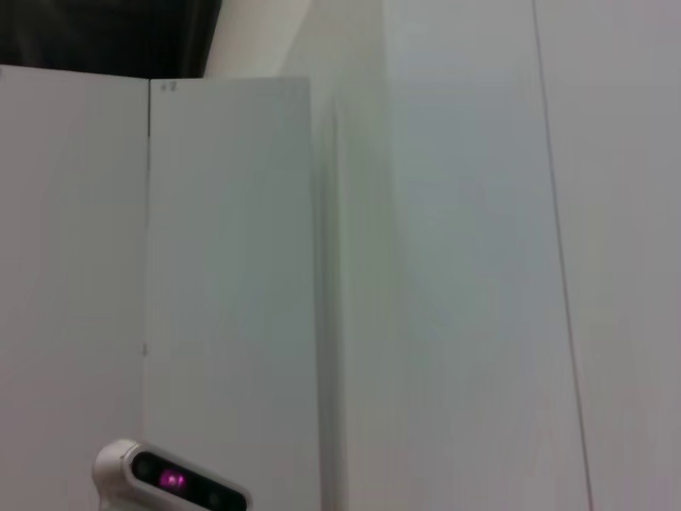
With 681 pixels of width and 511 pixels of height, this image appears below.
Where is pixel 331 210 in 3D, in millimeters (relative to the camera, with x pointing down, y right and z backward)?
(-110, -38, -1492)

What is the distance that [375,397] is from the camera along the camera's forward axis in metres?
1.191

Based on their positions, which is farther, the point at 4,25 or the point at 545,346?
the point at 4,25

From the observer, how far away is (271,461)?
4.595 ft

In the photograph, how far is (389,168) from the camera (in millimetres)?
1116

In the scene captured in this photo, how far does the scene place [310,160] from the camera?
1542mm

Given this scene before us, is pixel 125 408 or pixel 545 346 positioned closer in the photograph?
pixel 545 346

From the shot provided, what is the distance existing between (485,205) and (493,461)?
0.309 m

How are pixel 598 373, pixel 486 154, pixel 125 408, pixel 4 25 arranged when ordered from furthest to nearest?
pixel 4 25
pixel 125 408
pixel 486 154
pixel 598 373

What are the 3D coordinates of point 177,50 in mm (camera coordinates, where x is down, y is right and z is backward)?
(-1383, -1140, -4340)

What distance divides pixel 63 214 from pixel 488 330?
3.465 ft

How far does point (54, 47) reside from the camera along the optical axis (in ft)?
13.874

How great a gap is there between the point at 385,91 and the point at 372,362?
19.54 inches

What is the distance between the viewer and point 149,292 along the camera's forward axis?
1.437 metres

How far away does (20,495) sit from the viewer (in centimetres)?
132.1

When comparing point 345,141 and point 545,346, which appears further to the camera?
point 345,141

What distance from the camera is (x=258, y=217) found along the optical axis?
1496 millimetres

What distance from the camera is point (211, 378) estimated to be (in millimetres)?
1415

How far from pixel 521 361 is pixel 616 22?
1.165 feet

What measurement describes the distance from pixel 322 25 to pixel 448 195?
32.91 inches

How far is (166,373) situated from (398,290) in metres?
0.614

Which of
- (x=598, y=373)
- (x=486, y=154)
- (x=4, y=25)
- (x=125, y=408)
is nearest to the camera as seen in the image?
(x=598, y=373)

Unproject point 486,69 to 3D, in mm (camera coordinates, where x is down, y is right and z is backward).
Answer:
(-234, 173, -807)
